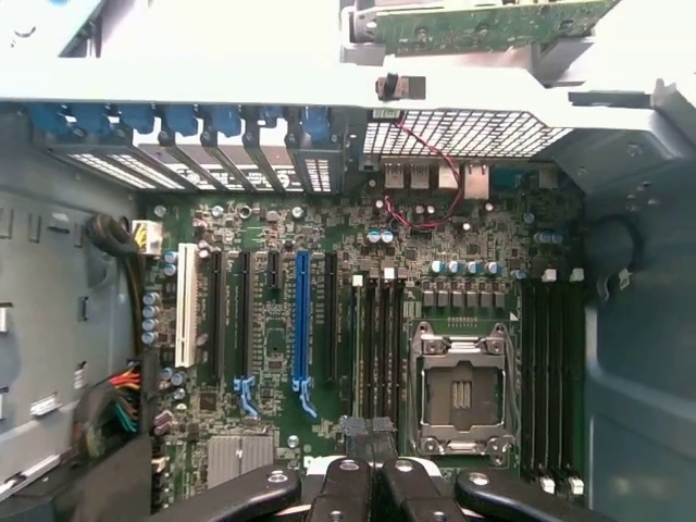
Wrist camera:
Check whether the surface at (21, 375) lies at a greater depth than the processor socket at (456, 392).
=> No
Check whether the surface at (150, 96) lies at a greater depth than the ram at (484, 24).
=> No
Check whether the surface at (631, 122) lies at a greater depth than the surface at (538, 42).
=> No
